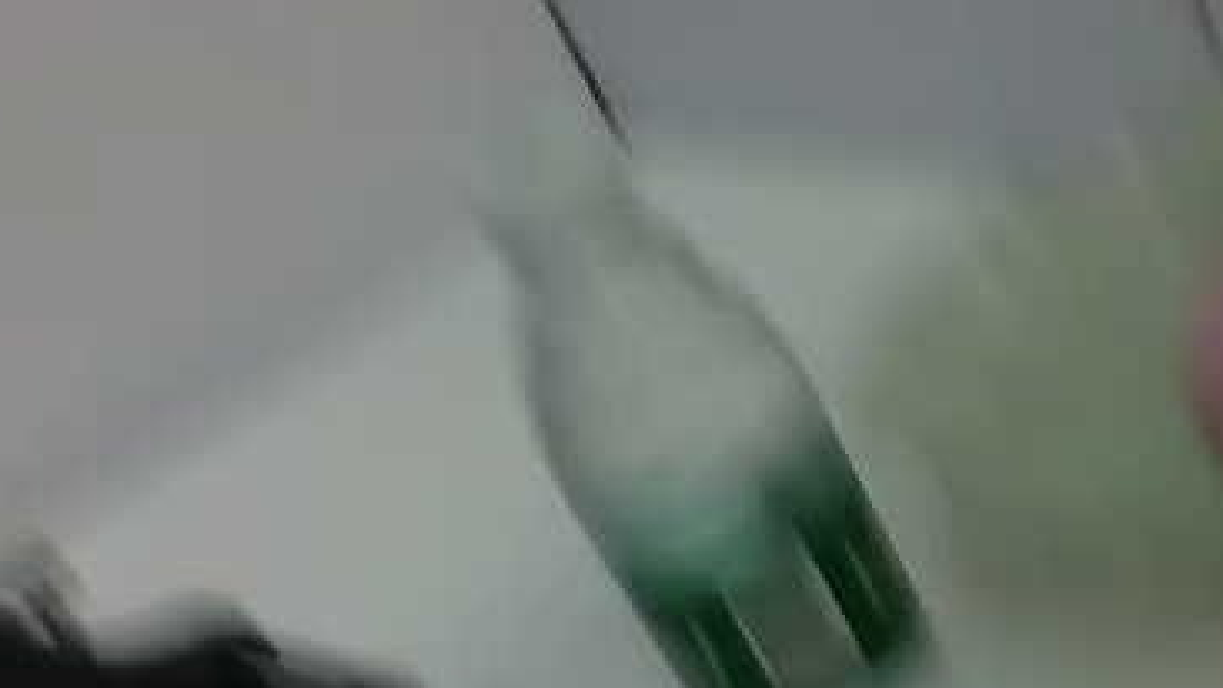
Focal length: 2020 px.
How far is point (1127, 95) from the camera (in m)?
0.66
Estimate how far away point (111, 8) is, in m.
0.83
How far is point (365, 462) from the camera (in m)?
0.85
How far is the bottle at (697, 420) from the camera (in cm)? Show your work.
Actual size ≈ 5.7 cm
Endpoints: (567, 495), (796, 364)
Size in the image = √((796 - 567)² + (495 - 364)²) = 264 px
Distance from the camera = focal length · actual size / size in the image = 2020 · 5.7 / 264 = 43.6 cm
